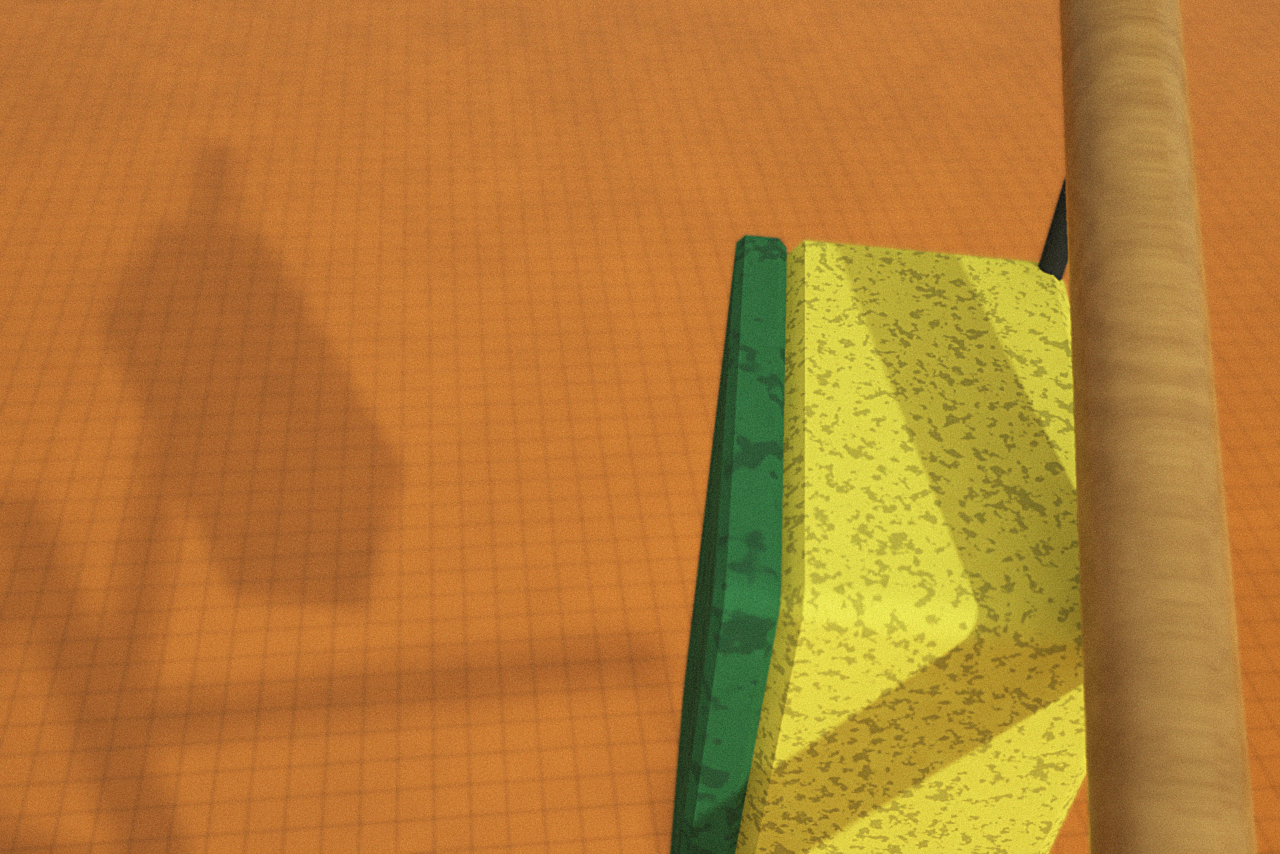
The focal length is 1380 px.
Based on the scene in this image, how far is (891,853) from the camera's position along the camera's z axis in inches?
5.73

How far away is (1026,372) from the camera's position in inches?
5.77

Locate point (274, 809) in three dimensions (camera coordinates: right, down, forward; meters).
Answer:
(-0.101, 0.106, 0.383)

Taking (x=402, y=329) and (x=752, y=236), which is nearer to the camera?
(x=752, y=236)

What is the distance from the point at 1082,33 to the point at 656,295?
1.414 feet

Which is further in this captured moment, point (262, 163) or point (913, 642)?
point (262, 163)

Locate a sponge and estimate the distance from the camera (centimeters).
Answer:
(885, 562), 12.5 centimeters

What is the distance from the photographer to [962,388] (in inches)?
5.67

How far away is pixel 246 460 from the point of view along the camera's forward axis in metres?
0.48

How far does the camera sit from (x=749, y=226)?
0.61 metres

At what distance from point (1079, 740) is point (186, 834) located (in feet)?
1.01

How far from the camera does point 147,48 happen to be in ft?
2.29

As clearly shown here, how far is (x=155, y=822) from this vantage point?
1.242 ft

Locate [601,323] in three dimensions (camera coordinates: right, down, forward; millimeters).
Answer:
(-15, -41, 552)

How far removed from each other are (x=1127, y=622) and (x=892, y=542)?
2.5cm

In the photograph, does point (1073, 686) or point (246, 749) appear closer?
point (1073, 686)

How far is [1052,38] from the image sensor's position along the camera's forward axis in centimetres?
76.0
